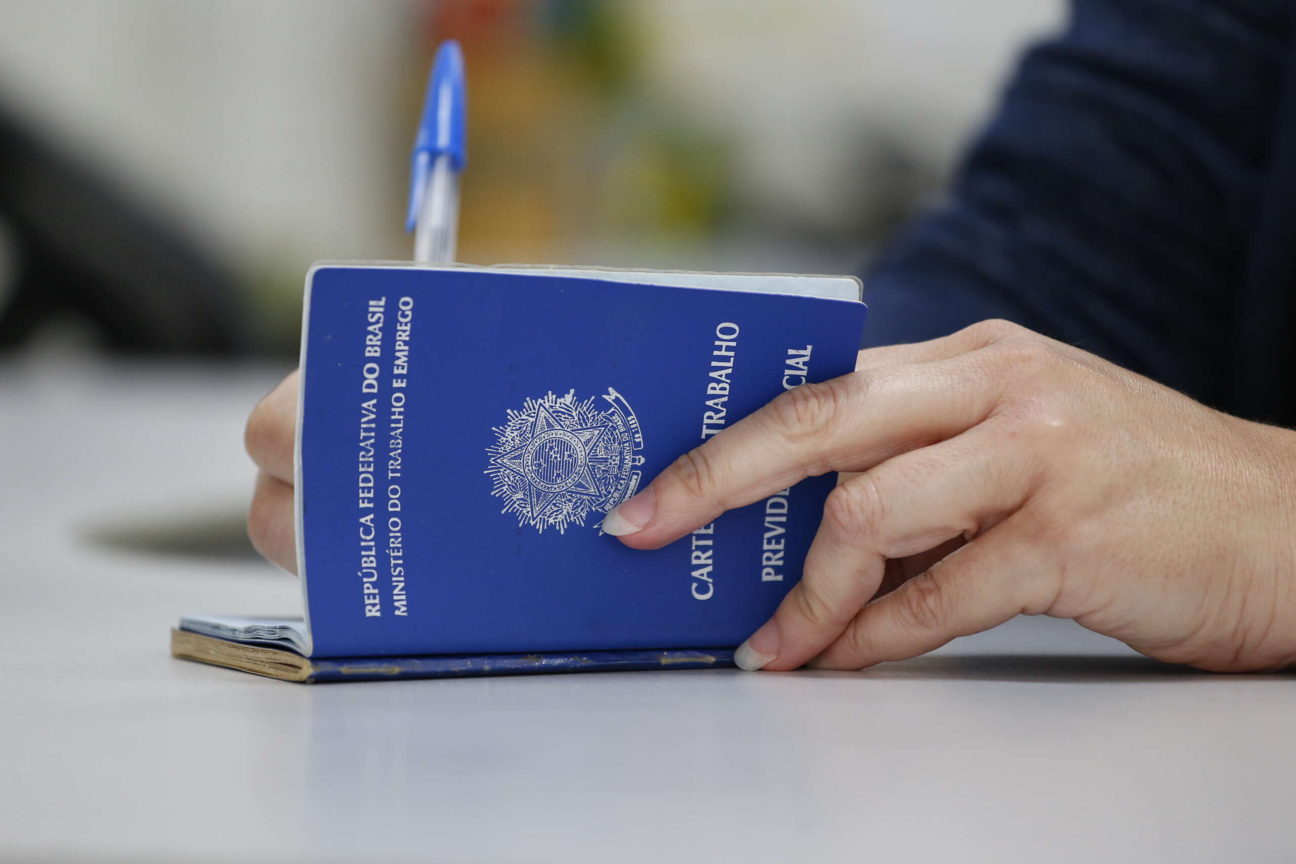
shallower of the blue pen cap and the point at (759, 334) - The point at (759, 334).
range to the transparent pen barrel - 46 cm.
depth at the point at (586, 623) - 38 cm.
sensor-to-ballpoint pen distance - 47 cm.
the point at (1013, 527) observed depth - 38 cm.
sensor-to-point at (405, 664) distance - 37 cm.
